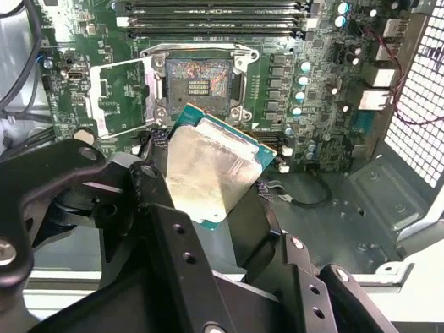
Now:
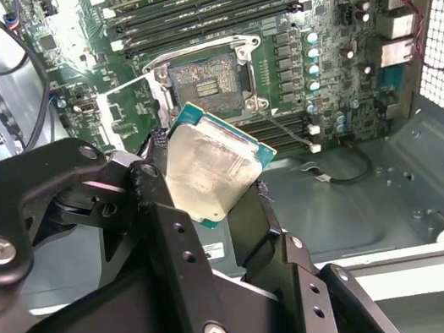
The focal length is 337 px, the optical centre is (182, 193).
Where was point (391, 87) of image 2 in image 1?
[361, 129]
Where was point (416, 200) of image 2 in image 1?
[363, 234]
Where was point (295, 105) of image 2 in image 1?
[275, 124]
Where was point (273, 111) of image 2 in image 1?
[254, 125]
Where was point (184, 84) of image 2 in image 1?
[178, 77]
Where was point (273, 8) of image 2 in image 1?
[278, 28]
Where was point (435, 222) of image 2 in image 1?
[375, 256]
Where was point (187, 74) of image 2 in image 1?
[183, 69]
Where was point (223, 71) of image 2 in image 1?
[218, 75]
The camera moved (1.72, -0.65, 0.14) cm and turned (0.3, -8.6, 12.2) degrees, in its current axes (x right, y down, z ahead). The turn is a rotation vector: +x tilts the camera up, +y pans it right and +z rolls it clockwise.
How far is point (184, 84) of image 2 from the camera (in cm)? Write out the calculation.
Match in image 1: (178, 77)
Lens distortion: small
Corrected for the turn = (178, 77) rotated by (-0.3, 8.6, -12.2) degrees = (204, 77)
Parallax in x = 204 - 184 = 20 px
Pixels from centre = 204 - 182 = 22 px
Depth = (focal length · move right - pixels from centre · move ahead) / parallax = (337 · 1.72 - 22 · 0.14) / 20 = (579.64 - 3.08) / 20 = 576.56 / 20 = 28.8 cm
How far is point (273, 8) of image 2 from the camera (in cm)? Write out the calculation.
Match in image 1: (278, 28)
Lens distortion: small
Corrected for the turn = (278, 28) rotated by (-0.3, 8.6, -12.2) degrees = (295, 0)
Parallax in x = 295 - 273 = 22 px
Pixels from centre = 295 - 182 = 113 px
Depth = (focal length · move right - pixels from centre · move ahead) / parallax = (337 · 1.72 - 113 · 0.14) / 22 = (579.64 - 15.82) / 22 = 563.82 / 22 = 25.6 cm
